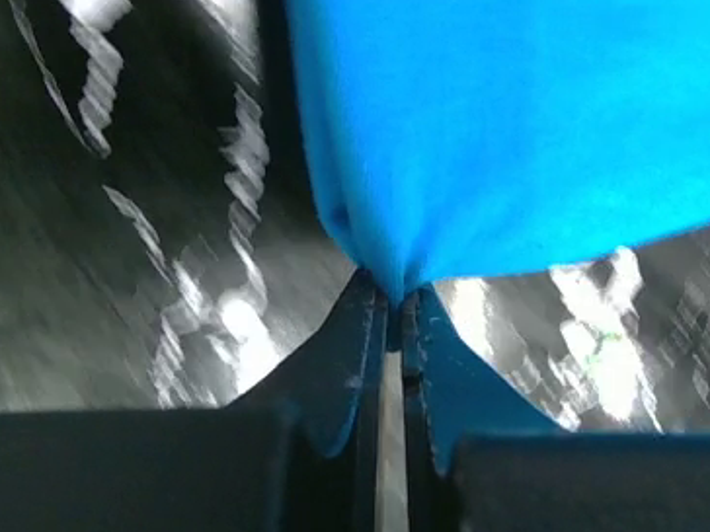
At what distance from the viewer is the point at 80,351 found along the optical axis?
152mm

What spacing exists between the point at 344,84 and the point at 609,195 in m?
0.071

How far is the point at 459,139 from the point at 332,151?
0.086 feet

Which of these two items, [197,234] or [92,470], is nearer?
[92,470]

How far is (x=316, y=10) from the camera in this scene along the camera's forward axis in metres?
0.130

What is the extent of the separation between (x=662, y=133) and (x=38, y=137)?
0.425ft

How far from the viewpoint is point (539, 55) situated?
14.7cm

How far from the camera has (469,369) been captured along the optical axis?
0.097 metres

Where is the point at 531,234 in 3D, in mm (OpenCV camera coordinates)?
(40, -7, 170)

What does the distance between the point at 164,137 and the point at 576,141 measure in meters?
0.086

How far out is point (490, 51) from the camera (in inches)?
5.66

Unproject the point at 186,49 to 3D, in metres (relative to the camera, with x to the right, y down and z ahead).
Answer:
(-0.028, -0.037, 0.128)

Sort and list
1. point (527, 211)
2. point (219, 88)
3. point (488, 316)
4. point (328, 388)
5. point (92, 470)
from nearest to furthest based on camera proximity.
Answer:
point (92, 470), point (328, 388), point (219, 88), point (527, 211), point (488, 316)

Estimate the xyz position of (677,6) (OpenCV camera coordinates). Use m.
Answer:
(0.068, -0.055, 0.152)

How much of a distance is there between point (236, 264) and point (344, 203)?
25mm

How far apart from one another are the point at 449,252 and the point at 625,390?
103 mm

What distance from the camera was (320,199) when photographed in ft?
0.495

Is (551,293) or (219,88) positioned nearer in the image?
(219,88)

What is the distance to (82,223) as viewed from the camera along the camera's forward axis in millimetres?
138

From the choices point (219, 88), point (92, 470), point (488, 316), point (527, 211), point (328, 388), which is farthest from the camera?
point (488, 316)

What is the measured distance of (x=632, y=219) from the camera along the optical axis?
0.181m

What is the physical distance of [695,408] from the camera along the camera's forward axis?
0.255m

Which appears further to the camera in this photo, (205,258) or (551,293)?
(551,293)
